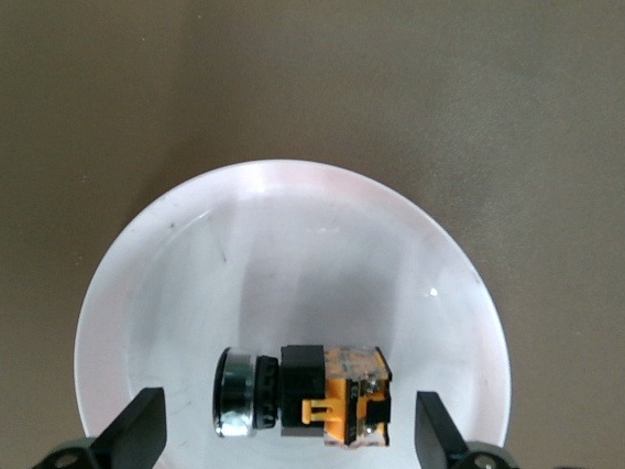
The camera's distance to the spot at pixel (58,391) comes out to 21.5 centimeters.
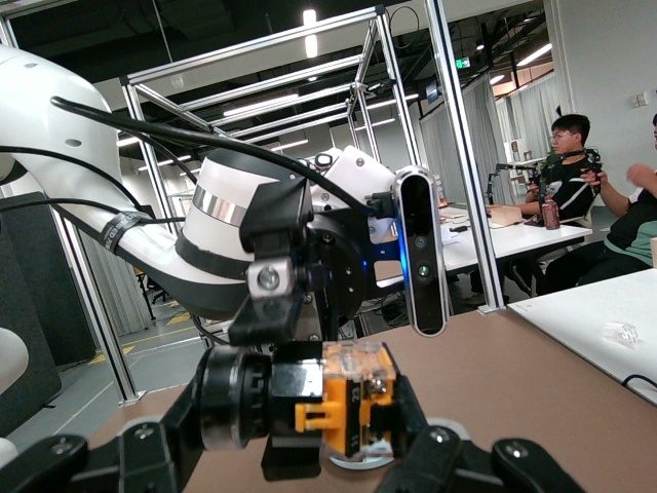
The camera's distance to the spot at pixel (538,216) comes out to 230.8 centimeters.
